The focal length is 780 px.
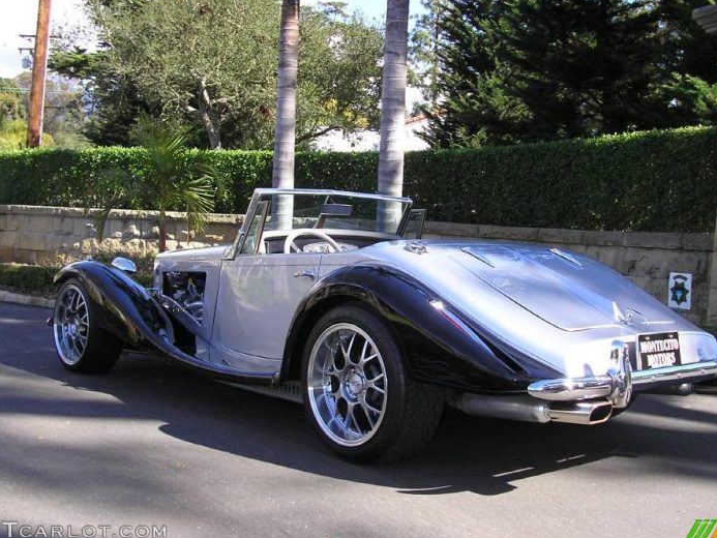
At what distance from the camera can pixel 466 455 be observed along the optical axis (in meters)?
4.31

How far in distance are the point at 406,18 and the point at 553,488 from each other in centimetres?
701

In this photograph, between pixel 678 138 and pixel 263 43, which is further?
pixel 263 43

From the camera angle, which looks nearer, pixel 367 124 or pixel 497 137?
pixel 497 137

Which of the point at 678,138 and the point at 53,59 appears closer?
the point at 678,138

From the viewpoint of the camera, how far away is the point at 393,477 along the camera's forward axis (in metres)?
3.88

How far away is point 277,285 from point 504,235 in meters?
7.24

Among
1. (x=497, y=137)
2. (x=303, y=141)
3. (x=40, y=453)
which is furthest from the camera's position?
(x=303, y=141)

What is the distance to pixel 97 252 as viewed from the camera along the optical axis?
1654 centimetres

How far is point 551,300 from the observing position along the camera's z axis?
13.1 feet

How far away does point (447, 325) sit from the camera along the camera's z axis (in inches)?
144

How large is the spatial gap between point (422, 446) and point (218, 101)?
2095 cm

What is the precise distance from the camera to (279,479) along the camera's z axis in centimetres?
388

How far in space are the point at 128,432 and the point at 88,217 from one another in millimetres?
13476

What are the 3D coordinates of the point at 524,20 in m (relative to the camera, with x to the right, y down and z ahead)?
(3.54, -5.33, 16.49)

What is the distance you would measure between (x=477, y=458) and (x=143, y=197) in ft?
34.5

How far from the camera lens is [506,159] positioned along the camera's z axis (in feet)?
38.6

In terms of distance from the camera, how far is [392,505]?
11.6ft

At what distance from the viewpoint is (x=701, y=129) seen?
9.38 metres

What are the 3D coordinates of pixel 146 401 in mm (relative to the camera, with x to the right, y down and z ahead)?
(-1462, 917, 5423)

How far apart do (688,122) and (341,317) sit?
12054mm

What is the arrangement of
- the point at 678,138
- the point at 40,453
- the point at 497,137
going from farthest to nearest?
1. the point at 497,137
2. the point at 678,138
3. the point at 40,453

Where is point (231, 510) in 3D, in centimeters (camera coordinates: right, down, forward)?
(-56, 107, 347)
